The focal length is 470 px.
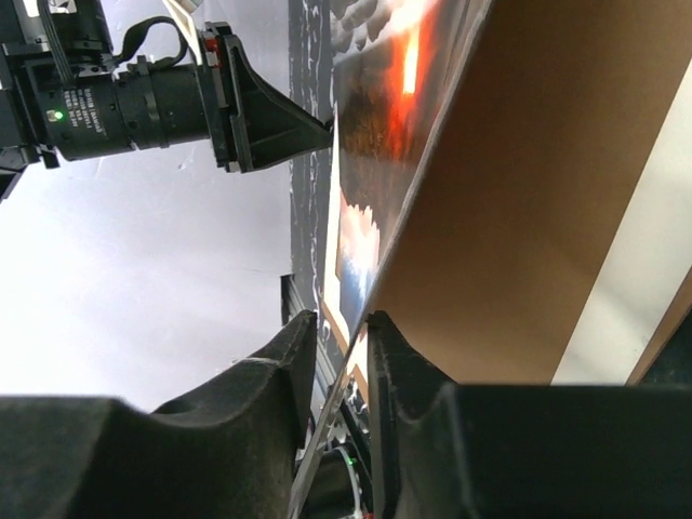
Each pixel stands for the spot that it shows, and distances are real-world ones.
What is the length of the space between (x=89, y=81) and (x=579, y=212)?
0.33m

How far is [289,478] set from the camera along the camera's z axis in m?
0.09

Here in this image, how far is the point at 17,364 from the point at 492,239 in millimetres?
644

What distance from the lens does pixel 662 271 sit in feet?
0.44

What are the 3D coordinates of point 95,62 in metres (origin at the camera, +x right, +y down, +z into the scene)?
(-0.178, -0.140, 0.338)

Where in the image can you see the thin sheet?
(380, 141)

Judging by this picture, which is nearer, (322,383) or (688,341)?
(688,341)

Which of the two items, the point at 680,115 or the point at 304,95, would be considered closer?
the point at 680,115

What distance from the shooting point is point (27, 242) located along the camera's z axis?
53.7 cm

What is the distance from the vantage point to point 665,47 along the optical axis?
12.5 cm

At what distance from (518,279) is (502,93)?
75 millimetres

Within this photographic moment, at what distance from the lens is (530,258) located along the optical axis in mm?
186

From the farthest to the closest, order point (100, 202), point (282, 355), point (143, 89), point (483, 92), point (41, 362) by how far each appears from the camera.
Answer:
1. point (41, 362)
2. point (100, 202)
3. point (143, 89)
4. point (483, 92)
5. point (282, 355)

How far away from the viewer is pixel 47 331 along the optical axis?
59.6 cm

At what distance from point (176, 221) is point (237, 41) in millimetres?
303

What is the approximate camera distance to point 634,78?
0.14 metres

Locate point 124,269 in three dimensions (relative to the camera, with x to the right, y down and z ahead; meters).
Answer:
(-0.275, 0.013, 0.593)

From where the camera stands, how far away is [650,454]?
0.098ft
